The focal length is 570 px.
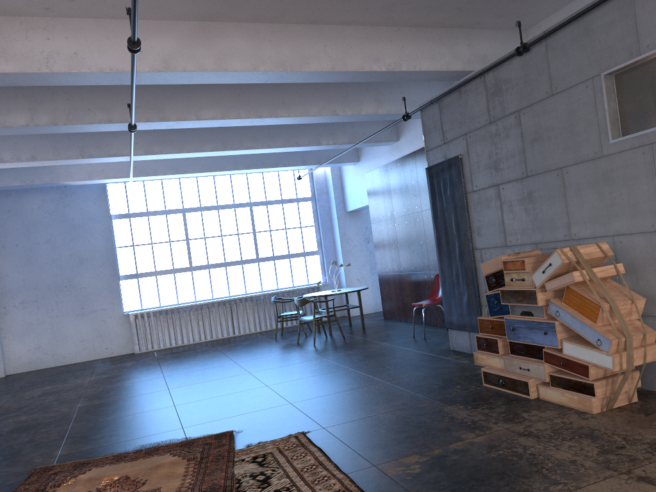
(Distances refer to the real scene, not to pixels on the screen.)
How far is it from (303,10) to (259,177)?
7914 mm

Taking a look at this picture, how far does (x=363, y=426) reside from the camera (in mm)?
4853

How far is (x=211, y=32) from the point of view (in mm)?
5678

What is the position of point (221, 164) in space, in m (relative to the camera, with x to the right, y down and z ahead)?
(-2.63, -1.89, 11.39)

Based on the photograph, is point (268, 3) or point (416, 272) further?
point (416, 272)

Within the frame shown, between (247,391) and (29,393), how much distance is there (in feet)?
14.0

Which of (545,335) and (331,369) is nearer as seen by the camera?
(545,335)

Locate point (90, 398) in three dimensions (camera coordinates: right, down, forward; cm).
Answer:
(-357, 191, 774)

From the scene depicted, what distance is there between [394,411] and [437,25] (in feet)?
14.3

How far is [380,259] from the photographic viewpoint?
12.0 metres

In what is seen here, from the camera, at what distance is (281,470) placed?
4009 millimetres

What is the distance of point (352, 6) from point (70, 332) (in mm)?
9261

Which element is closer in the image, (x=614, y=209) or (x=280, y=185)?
(x=614, y=209)

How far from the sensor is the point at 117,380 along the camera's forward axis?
885 cm

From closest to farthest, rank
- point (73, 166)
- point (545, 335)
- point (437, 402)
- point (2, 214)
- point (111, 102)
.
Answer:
point (545, 335), point (437, 402), point (111, 102), point (73, 166), point (2, 214)

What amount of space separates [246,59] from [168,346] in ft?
26.3

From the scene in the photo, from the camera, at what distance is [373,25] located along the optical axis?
6329 millimetres

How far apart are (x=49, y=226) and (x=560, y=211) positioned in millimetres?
10277

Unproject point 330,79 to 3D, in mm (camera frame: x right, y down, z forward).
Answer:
(-242, -2022, 6399)

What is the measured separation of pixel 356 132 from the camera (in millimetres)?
10366

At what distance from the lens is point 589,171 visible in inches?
202

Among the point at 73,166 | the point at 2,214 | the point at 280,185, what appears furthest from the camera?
the point at 280,185

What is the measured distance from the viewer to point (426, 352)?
7789 mm
